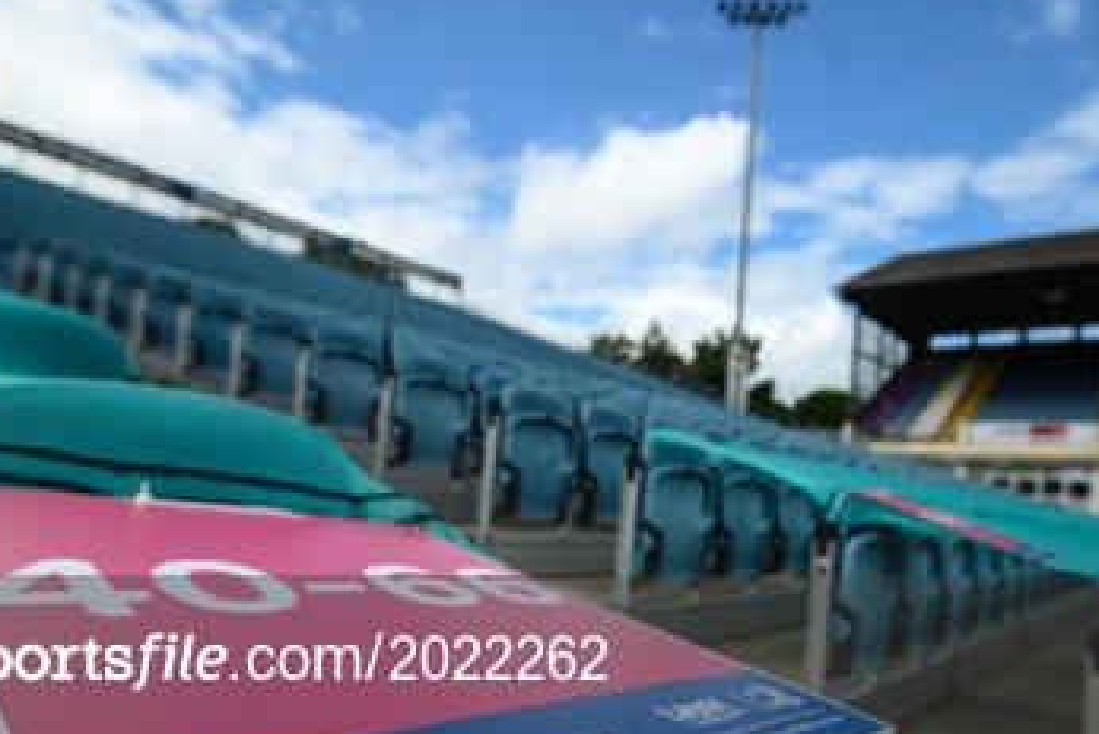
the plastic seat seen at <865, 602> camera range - 2.9 m.
